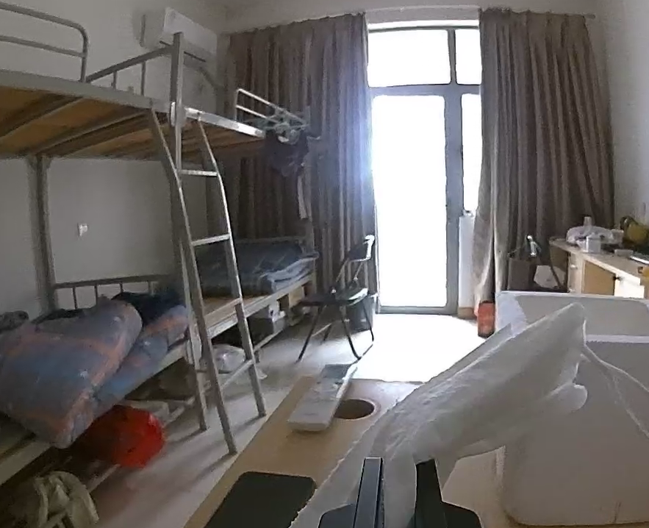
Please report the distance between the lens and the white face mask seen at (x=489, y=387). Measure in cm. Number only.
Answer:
12.1
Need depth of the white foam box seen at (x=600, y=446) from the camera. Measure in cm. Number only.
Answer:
26.1
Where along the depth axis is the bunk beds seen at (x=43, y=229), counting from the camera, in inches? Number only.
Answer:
85.2
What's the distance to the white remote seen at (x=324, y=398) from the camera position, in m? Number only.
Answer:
0.539
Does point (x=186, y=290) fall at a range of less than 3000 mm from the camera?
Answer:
Yes
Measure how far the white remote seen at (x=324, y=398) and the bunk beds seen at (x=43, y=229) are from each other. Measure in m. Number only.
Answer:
2.290
